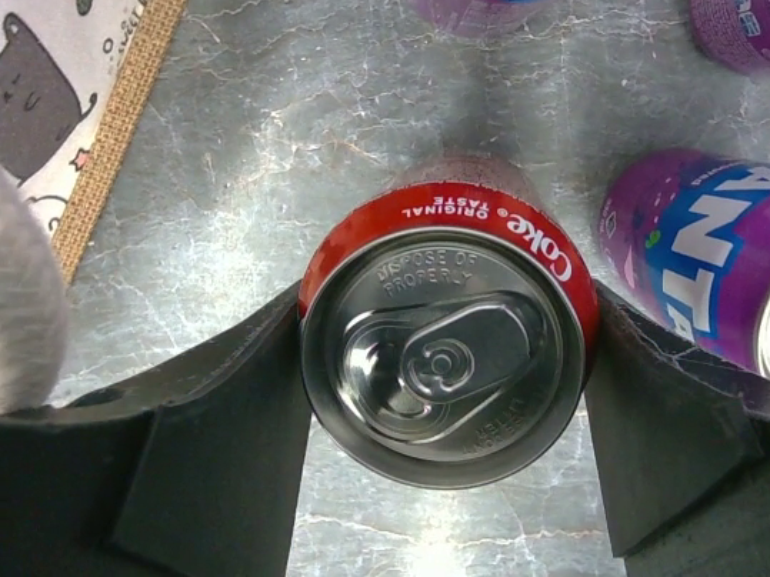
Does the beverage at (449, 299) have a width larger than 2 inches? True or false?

True

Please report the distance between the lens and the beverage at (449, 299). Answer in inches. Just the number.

4.1

